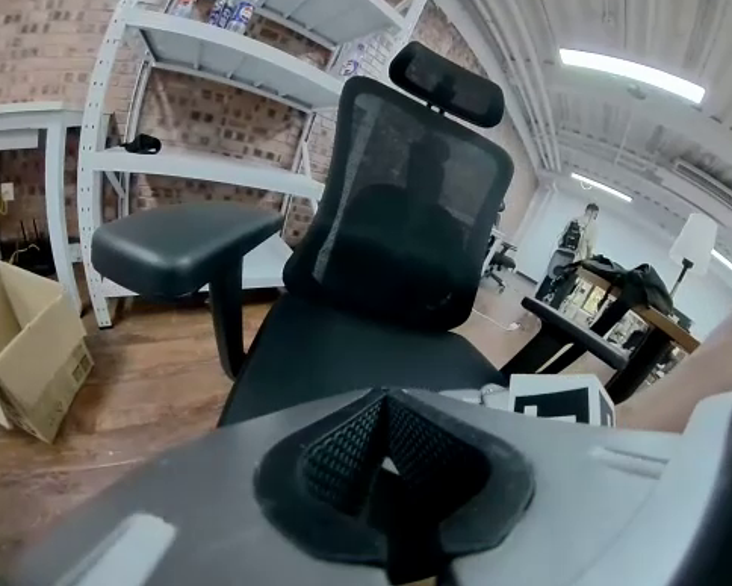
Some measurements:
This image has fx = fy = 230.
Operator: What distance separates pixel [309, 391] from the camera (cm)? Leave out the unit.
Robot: 26.2
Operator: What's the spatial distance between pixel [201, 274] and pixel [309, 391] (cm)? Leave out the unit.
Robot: 20.1
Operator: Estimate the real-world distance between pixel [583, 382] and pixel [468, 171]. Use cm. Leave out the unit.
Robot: 58.4
